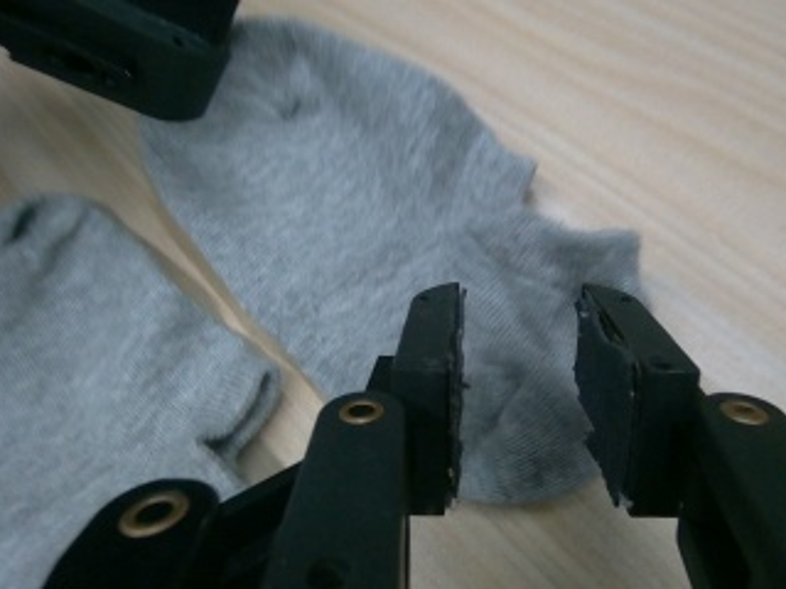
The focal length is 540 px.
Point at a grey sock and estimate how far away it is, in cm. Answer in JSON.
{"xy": [342, 187], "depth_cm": 14.2}
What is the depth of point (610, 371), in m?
0.079
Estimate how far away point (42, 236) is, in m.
0.145
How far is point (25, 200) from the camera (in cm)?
14.8
